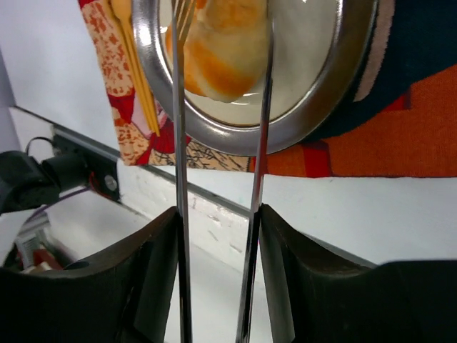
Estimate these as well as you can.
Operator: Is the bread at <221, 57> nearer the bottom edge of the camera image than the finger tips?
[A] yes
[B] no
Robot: [B] no
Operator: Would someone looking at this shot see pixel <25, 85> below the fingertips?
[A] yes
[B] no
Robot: [B] no
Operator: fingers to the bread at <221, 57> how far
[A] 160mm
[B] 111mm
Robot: [B] 111mm
